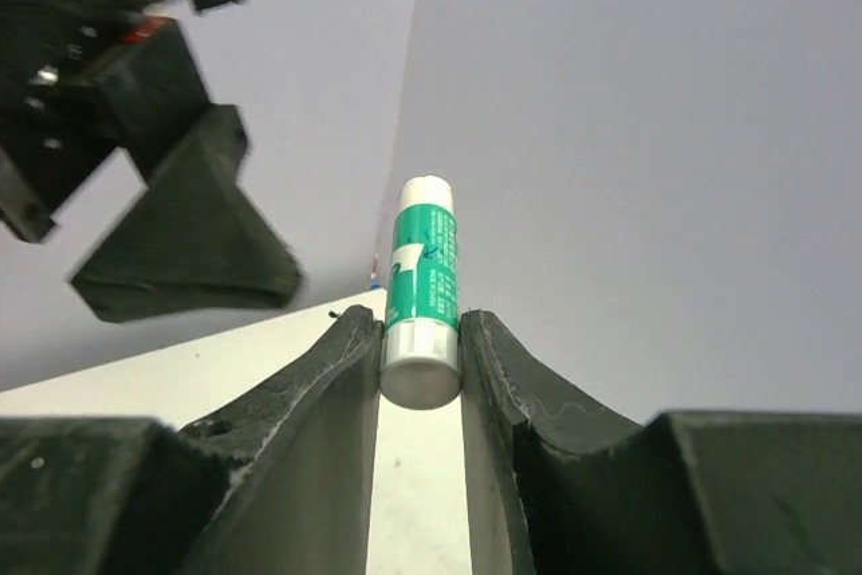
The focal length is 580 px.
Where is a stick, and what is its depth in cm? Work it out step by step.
Position in the image: (424, 278)
Endpoints: (388, 292), (457, 292)
Apparent span = 457 - 388 = 69 px
Actual span ≈ 1.7 cm
Depth = focal length * actual span / apparent span = 580 * 1.7 / 69 = 14.3 cm
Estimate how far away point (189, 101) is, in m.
0.228
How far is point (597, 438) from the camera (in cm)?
6.9
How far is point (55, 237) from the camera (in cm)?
61.6
